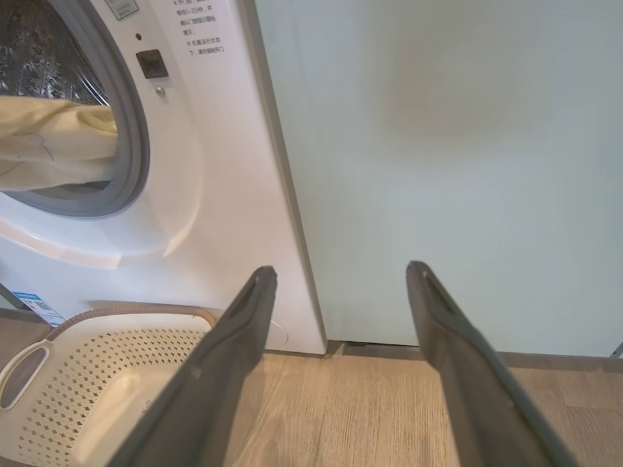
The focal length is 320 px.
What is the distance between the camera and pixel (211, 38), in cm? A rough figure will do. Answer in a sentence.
It's roughly 24 centimeters from the lens.

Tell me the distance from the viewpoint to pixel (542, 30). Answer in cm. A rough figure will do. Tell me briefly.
Roughly 19 centimeters.

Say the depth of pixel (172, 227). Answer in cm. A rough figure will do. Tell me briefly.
42 centimeters, roughly.

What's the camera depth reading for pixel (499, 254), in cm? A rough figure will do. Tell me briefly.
Somewhere near 32 centimeters.

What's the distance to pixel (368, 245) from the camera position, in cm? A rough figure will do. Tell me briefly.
35 centimeters, roughly.

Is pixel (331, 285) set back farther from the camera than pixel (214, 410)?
yes

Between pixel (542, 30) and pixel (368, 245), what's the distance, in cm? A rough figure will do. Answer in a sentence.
That's roughly 24 centimeters.

